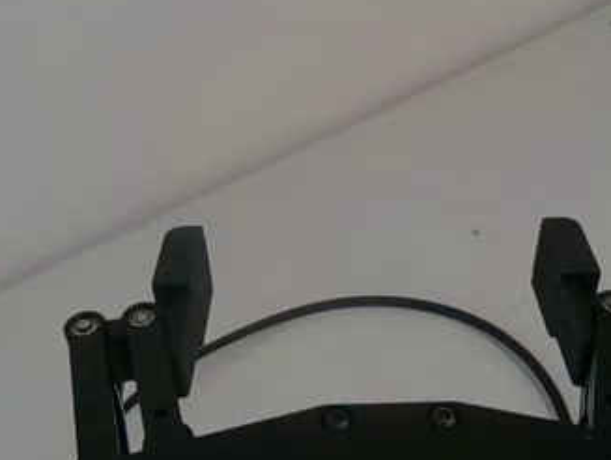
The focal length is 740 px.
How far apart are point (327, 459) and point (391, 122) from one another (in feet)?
1.49

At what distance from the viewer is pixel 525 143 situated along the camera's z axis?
0.48 metres

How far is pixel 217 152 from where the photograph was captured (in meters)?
0.50

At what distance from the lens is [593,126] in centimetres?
47.9

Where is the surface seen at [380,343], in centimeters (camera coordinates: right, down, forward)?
(3.7, 5.5, 36.3)

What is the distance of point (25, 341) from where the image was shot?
1.445 feet

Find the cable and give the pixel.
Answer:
(389, 301)

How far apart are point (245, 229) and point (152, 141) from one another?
8.2cm

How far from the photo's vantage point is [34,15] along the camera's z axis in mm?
411

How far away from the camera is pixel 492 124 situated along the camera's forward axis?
507 millimetres

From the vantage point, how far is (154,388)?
13.7 cm

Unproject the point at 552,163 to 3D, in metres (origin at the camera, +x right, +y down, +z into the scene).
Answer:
(0.154, -0.042, 0.451)

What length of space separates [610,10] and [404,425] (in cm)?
63.6

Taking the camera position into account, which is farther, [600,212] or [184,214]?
[184,214]

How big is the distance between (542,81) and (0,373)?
420 mm

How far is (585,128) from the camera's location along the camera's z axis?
478 mm

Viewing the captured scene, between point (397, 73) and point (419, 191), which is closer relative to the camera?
point (419, 191)

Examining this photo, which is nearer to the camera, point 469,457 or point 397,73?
point 469,457
